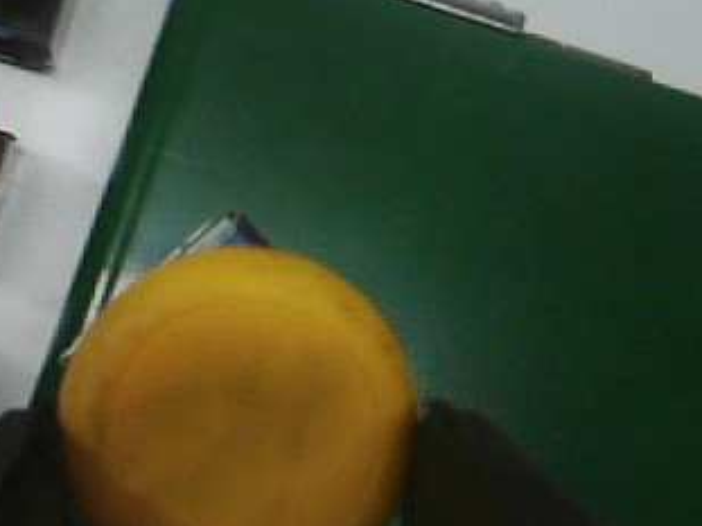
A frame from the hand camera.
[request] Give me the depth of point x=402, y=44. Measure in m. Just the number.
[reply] 0.254
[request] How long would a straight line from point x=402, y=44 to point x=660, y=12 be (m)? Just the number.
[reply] 0.124
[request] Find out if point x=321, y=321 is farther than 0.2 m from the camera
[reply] Nope
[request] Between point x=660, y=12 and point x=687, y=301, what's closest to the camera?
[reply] point x=687, y=301
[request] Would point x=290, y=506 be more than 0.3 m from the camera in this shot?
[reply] Nope
